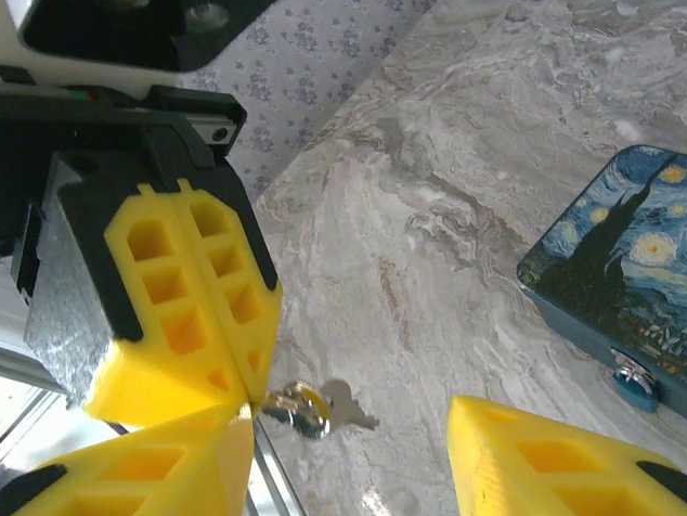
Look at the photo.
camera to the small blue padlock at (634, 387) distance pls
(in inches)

Roughly 10.1 inches from the viewpoint.

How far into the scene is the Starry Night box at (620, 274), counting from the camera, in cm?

Roughly 25.0 centimetres.

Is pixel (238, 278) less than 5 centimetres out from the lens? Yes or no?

no

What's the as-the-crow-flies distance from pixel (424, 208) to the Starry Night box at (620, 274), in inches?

Close to 9.7 inches.

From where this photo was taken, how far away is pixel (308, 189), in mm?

I'd estimate 632 millimetres.

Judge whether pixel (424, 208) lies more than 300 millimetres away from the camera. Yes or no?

yes

